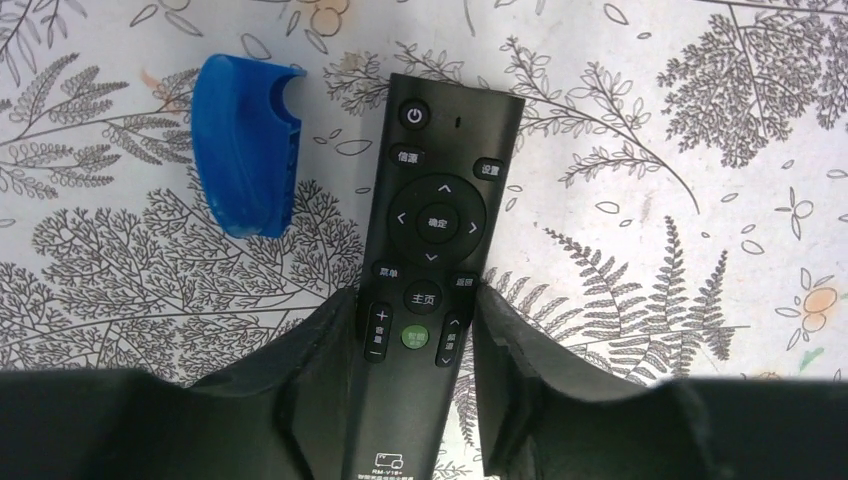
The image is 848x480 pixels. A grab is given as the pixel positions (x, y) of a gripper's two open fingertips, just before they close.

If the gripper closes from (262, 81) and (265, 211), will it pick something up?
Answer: No

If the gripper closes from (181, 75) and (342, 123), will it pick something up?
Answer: Yes

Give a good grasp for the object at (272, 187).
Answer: [[263, 259], [264, 18]]

